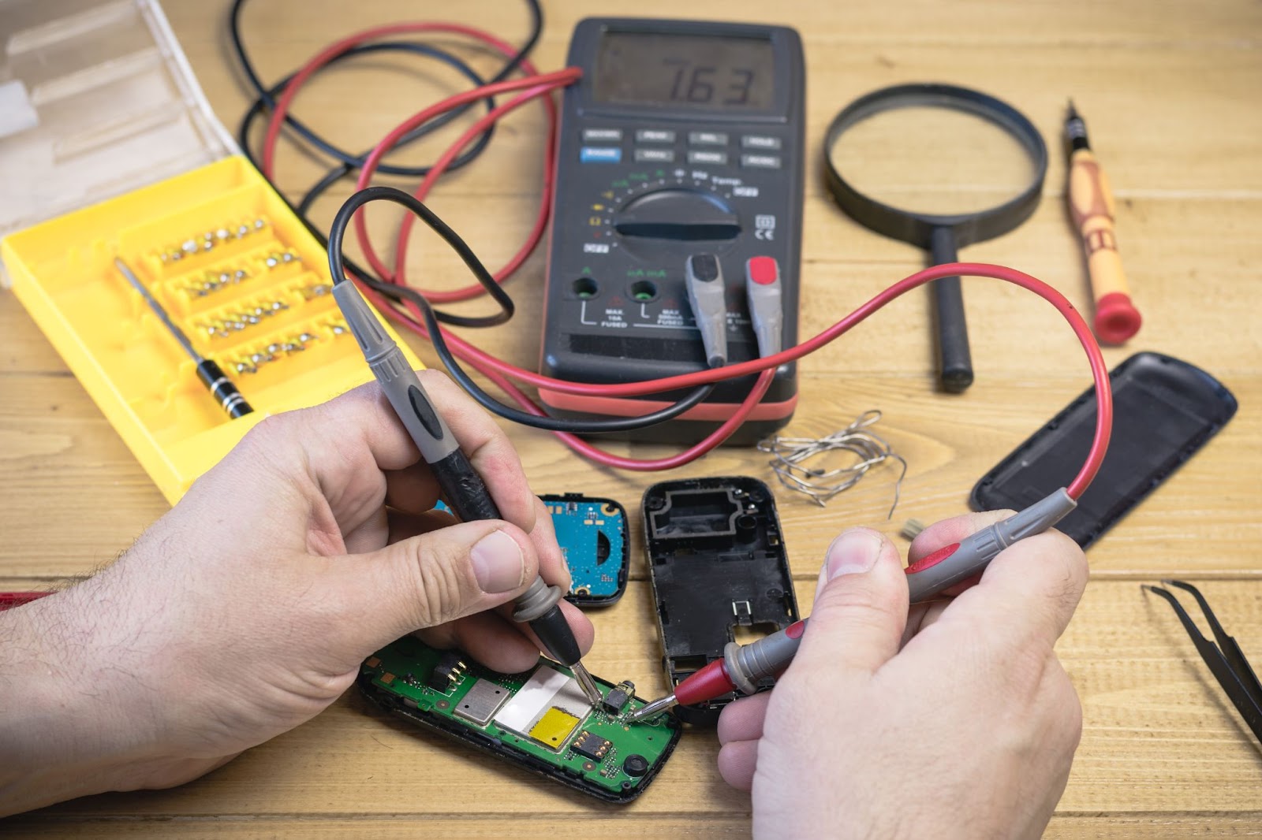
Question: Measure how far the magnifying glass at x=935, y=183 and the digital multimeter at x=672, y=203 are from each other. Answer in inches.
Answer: About 5.1 in

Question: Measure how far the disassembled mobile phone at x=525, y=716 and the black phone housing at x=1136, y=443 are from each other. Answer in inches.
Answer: About 9.7 in

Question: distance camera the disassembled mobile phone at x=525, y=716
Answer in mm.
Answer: About 542 mm

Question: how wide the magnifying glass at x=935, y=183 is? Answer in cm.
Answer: About 9.0 cm

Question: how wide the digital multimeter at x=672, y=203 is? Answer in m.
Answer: About 0.094 m

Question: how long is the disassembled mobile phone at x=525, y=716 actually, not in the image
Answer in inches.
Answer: About 4.0 in

